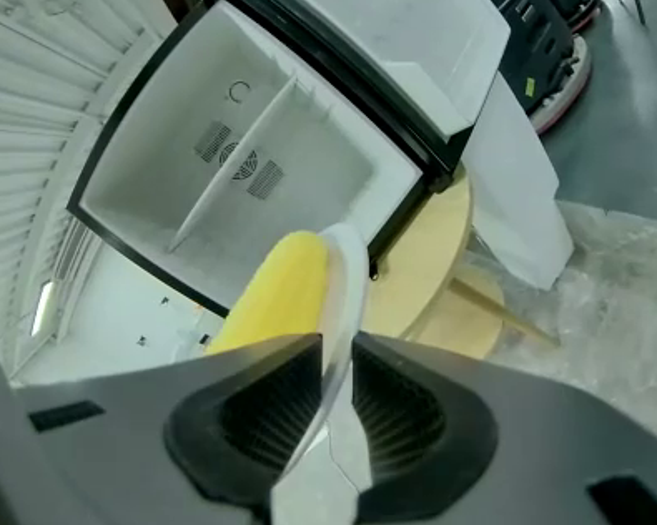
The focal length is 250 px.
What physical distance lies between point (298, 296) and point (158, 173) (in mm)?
539

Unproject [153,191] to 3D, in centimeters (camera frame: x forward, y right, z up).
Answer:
(48.6, -39.2, 14.3)

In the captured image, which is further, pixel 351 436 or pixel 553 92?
pixel 351 436

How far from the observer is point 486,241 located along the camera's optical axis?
836mm

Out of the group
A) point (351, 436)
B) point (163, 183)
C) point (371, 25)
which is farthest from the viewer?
point (351, 436)

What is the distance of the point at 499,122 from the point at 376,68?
394mm

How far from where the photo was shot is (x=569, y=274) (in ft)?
2.306

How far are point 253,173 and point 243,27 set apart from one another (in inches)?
12.12

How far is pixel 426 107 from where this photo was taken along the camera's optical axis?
301 mm

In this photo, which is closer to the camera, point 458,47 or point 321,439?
point 458,47

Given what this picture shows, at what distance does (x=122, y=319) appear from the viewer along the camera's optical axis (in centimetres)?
394.3

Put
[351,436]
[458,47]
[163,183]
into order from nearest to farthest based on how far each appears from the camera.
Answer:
1. [458,47]
2. [163,183]
3. [351,436]

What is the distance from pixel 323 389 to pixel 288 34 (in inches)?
15.94

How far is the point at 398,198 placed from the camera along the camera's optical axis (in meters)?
0.409

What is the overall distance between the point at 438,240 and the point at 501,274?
2.763ft

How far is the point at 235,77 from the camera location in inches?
17.16

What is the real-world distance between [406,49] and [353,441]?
1.460 m

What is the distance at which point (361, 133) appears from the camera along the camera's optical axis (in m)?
0.393

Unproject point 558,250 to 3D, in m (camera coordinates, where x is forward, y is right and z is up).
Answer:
(0.679, 0.786, 0.011)

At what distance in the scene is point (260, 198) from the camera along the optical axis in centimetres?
56.1

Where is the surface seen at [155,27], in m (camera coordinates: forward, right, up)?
(1.426, -1.653, 2.049)

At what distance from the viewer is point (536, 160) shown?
20.61 inches

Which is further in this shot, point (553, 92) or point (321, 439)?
point (321, 439)
